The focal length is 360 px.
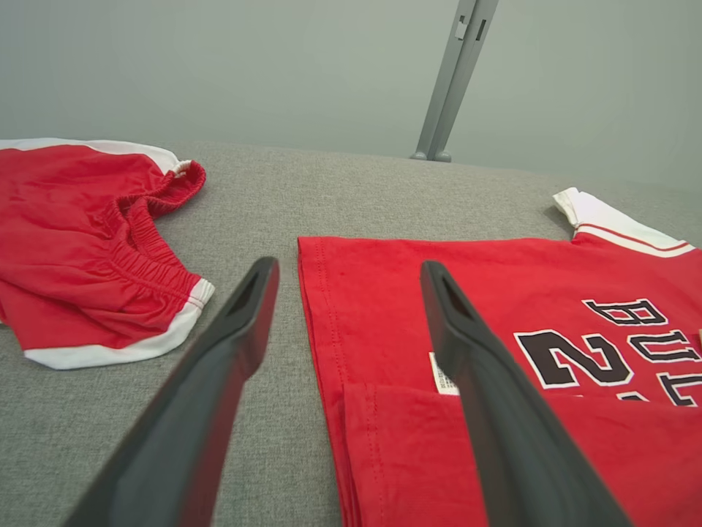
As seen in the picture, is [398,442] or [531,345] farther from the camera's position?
[531,345]

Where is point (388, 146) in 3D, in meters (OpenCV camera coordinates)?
(0.077, -0.242, 0.730)

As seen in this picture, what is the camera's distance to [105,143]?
307 mm

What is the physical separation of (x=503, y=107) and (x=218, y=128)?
0.55m

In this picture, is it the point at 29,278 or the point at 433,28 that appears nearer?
the point at 29,278

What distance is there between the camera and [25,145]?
31.1 centimetres

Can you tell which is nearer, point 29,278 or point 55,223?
point 29,278

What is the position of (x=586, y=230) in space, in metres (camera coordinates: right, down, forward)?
(0.216, -0.031, 0.331)

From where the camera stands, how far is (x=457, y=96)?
0.67 metres

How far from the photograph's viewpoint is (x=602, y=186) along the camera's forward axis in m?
0.46

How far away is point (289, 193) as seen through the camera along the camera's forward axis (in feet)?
1.06

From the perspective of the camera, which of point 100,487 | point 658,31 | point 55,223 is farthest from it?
point 658,31

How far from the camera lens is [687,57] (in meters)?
0.67

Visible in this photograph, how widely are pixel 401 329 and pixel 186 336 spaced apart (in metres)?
0.13

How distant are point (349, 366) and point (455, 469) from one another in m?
0.07

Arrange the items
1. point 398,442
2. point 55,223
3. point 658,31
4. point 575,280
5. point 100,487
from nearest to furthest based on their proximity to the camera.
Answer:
point 100,487 → point 398,442 → point 55,223 → point 575,280 → point 658,31

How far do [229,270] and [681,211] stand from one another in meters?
0.55

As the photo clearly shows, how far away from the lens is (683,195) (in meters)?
0.50

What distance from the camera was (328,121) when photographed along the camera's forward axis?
65.2 cm

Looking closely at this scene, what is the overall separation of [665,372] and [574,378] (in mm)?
74

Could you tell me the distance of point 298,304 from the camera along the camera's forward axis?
23.5 centimetres

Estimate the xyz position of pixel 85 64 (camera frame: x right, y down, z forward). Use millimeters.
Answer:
(-383, -288, 477)

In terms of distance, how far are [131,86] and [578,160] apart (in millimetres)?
904
